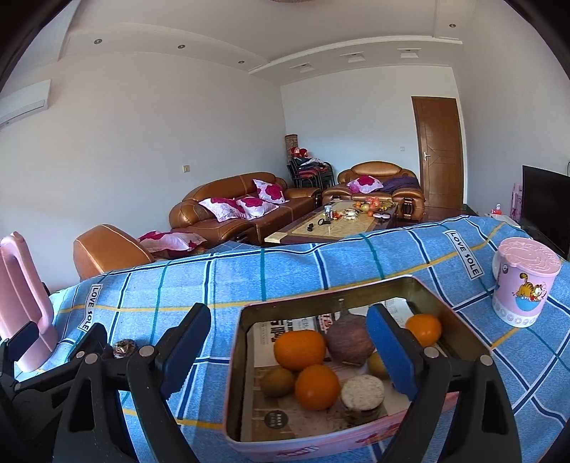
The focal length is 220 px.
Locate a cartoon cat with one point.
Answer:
(524, 285)

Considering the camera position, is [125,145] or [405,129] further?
[405,129]

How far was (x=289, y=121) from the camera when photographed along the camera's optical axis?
13.388ft

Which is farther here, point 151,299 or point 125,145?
point 125,145

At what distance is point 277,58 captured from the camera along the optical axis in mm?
2702

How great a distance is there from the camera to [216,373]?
0.610ft

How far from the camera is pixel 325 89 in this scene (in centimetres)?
349.8

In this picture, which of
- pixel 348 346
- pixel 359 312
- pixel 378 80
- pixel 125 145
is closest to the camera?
pixel 348 346

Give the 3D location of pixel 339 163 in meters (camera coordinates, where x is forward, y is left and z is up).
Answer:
(3.946, -1.000, 1.573)

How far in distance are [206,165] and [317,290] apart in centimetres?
286.3

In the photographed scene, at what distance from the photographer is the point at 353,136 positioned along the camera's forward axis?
363.2 centimetres

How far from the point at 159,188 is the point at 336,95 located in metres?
3.56

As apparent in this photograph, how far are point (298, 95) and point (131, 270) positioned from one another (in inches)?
185.18

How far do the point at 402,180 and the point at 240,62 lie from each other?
3.24 meters

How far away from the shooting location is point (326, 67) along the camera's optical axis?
3043mm

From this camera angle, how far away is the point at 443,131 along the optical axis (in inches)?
110.18

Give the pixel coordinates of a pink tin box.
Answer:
(246, 342)

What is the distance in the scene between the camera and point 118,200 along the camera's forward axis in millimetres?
1705

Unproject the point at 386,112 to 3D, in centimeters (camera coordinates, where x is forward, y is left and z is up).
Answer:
(317.2, -180.9, 243.8)
